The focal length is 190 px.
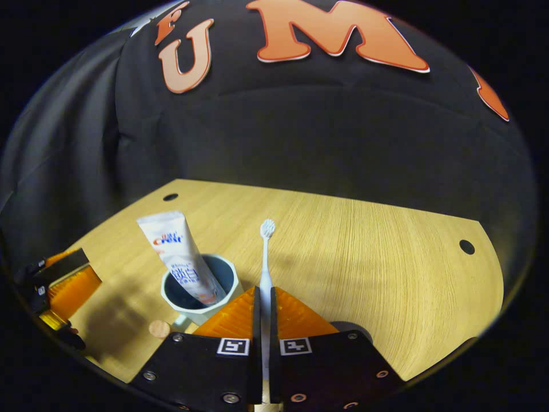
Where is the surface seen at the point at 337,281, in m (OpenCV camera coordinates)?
(0.092, 0.122, 0.232)

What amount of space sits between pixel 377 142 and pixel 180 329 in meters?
0.456

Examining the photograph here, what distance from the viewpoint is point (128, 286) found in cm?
21.5

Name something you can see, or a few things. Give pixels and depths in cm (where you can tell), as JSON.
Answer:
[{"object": "toothbrush", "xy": [266, 251]}, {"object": "cup", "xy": [223, 274], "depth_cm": 17.4}, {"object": "toothpaste", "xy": [180, 257], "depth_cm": 13.0}]

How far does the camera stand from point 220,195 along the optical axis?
498mm

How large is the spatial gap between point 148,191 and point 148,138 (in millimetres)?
276

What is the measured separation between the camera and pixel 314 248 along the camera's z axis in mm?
299

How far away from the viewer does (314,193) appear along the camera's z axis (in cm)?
47.0

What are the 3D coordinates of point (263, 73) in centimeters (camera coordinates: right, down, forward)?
(-1.8, -34.5, 31.4)

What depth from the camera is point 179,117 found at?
1.583ft

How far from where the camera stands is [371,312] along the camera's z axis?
0.574ft

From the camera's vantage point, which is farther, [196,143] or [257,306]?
[196,143]

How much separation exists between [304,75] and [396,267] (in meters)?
0.444

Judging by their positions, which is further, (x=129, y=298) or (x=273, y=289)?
(x=129, y=298)

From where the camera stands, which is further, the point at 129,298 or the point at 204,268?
the point at 129,298

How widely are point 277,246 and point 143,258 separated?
0.871 ft

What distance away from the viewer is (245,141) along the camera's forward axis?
1.503ft

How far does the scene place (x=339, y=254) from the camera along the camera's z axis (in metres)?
0.279
